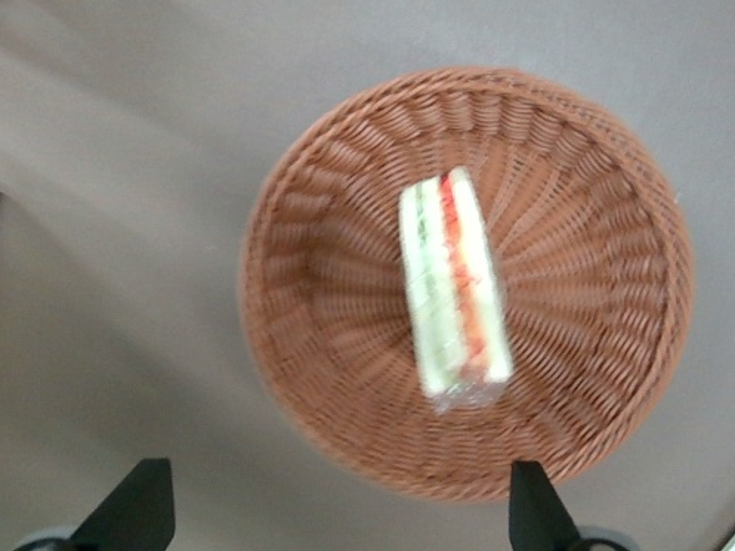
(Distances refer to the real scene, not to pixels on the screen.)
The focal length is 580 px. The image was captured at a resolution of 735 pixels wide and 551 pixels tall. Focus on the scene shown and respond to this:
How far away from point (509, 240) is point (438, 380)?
0.447 ft

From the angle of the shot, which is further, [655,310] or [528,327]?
[528,327]

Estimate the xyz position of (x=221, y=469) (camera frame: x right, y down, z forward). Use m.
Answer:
(-0.124, 0.165, 0.488)

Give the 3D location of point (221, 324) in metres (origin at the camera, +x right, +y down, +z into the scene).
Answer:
(-0.116, 0.039, 0.460)

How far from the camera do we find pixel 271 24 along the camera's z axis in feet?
1.337

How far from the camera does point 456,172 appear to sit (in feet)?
1.233

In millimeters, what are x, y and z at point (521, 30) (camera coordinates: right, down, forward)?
(104, -165, 384)

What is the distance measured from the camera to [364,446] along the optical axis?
1.371 ft

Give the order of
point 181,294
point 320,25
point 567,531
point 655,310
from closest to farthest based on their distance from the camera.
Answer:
1. point 567,531
2. point 655,310
3. point 320,25
4. point 181,294

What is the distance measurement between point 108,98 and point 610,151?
35.6 cm

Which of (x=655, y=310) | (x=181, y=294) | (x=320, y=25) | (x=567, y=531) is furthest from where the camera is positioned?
(x=181, y=294)

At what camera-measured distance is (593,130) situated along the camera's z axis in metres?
0.337

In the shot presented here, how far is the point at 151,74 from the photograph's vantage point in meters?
0.427

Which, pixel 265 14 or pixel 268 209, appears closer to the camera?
pixel 268 209

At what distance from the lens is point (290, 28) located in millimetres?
406

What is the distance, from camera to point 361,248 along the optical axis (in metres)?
0.419

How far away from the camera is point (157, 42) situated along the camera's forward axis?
42.1cm

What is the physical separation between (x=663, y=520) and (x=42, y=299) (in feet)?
1.749

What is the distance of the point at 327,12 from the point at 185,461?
376 mm

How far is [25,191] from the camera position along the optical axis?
46.0 centimetres

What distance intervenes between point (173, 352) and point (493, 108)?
0.311 m

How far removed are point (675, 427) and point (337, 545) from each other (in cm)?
29.1
